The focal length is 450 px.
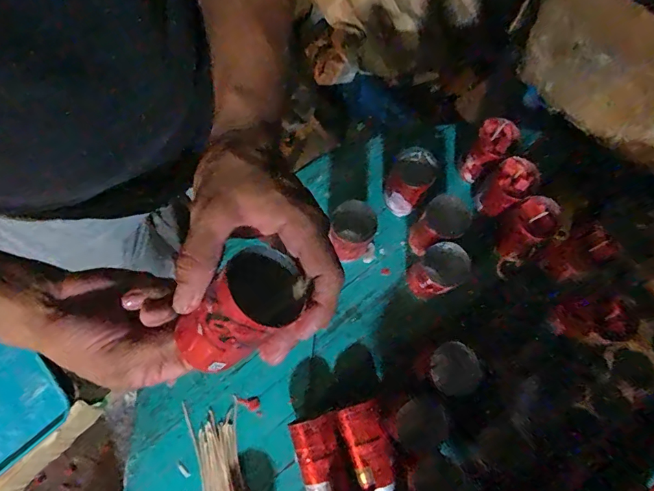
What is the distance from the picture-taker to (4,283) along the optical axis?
1.059 feet

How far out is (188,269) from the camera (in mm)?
268

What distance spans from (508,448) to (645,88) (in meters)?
0.425

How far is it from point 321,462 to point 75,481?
1.049 meters

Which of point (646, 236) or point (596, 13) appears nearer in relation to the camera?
point (596, 13)

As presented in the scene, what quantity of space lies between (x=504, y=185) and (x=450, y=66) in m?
0.680

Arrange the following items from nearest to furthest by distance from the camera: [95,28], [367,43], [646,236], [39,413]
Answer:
[95,28] < [646,236] < [39,413] < [367,43]

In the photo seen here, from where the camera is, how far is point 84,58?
391mm

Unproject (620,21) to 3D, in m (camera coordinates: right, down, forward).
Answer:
(0.321, -0.245, 0.487)

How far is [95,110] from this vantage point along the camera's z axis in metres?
0.413

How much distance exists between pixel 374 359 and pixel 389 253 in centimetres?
14.0

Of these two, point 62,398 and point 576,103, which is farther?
point 62,398

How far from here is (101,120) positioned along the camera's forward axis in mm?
418

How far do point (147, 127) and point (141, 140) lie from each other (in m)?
0.015

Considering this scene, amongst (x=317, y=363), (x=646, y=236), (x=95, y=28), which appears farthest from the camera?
(x=646, y=236)

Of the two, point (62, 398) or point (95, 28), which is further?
point (62, 398)

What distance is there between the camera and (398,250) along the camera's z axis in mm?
591

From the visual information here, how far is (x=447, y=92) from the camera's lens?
1125mm

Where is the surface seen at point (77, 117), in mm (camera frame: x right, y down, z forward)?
(-229, -118, 410)

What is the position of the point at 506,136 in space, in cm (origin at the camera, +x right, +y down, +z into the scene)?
(22.5, -13.6, 55.7)

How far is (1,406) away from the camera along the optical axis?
975 mm

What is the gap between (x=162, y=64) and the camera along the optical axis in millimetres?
408

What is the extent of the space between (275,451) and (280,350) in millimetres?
299
